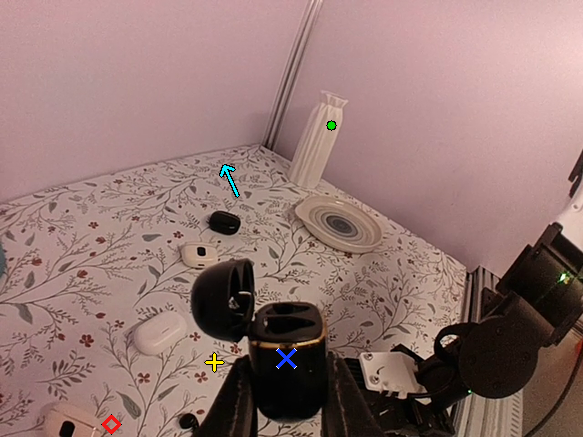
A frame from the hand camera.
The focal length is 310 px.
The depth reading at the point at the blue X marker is 70 millimetres.
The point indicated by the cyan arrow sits 743 millimetres from the camera.
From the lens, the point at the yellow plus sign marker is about 317 millimetres away.
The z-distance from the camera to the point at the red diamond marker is 214 millimetres.
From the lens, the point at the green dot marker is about 697 millimetres away.
